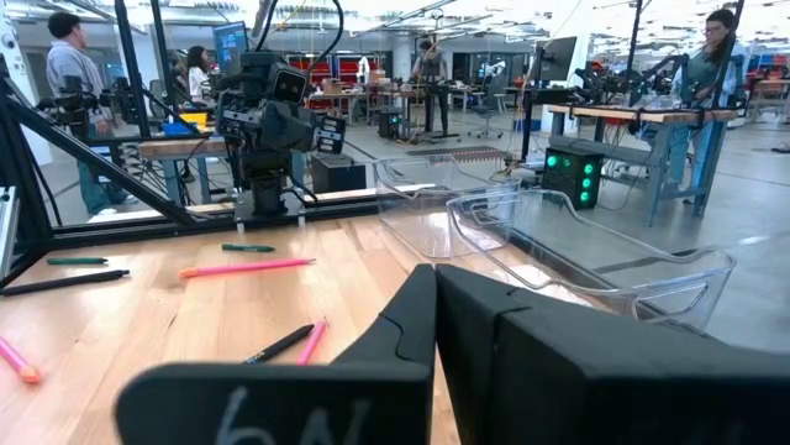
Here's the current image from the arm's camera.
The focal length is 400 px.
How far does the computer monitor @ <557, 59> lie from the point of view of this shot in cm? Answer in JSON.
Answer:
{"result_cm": 335.2}
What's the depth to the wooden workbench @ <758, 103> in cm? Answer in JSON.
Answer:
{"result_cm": 528.4}
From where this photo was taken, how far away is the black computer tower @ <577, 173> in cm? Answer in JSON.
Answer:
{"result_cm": 410.8}
